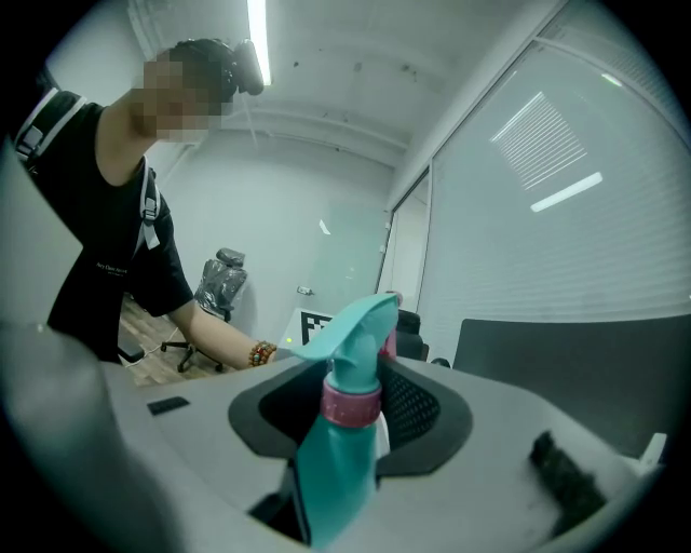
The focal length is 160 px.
Is the pink collar at pixel 350,403 in excess of 0.6 ft from the lens? Return JSON.
Answer: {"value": false}
Distance of the spot at 238,292 from the lens? (Unit: feet) Return JSON.
Answer: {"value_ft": 5.1}
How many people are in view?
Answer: There is one person in view.
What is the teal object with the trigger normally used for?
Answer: It is normally used for spraying liquid, such as water or cleaner.
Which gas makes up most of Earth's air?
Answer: Nitrogen.
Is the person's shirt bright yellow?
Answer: No, it's black.
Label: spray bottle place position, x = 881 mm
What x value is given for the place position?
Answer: The place position's x value is 881 mm.
